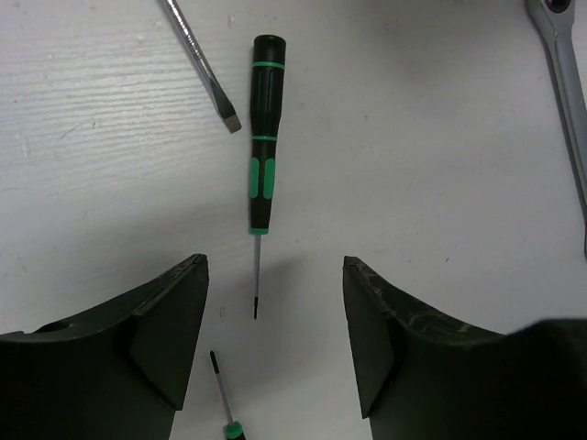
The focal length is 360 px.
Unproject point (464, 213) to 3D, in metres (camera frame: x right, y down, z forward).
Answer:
(0.122, -0.007, 0.245)

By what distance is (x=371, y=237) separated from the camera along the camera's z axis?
0.732 feet

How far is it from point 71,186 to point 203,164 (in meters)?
0.062

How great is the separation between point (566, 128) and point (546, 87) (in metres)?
0.037

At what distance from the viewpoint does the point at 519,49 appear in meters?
0.241

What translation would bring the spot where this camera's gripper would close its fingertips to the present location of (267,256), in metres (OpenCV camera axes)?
(-0.005, 0.002, 0.053)

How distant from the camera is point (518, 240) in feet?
0.873

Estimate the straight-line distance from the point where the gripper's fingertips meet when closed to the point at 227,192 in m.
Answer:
0.058

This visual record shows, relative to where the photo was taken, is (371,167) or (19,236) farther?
(371,167)

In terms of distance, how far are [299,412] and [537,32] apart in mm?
298

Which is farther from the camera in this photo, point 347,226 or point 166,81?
point 347,226

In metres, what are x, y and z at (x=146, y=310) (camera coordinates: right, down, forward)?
(-0.034, 0.021, 0.087)

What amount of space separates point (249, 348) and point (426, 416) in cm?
15.5

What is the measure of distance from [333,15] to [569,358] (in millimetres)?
205

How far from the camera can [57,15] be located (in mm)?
155

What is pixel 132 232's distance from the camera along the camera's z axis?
0.177 m

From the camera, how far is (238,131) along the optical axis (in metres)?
0.187

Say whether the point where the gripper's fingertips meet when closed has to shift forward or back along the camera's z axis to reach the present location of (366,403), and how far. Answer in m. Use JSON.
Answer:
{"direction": "back", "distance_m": 0.047}

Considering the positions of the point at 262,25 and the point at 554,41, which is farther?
the point at 554,41

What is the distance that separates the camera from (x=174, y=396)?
10.7 centimetres

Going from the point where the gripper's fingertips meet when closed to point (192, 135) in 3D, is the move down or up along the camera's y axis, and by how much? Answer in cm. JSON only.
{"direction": "up", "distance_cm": 6.1}

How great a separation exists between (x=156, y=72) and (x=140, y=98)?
1.4cm

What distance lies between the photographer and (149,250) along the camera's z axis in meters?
0.181

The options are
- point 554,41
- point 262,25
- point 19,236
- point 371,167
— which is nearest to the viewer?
point 19,236

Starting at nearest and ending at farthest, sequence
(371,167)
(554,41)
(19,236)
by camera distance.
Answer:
(19,236) < (371,167) < (554,41)

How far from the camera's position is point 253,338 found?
0.679 ft

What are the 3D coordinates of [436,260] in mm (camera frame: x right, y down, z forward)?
(101, 25, 243)
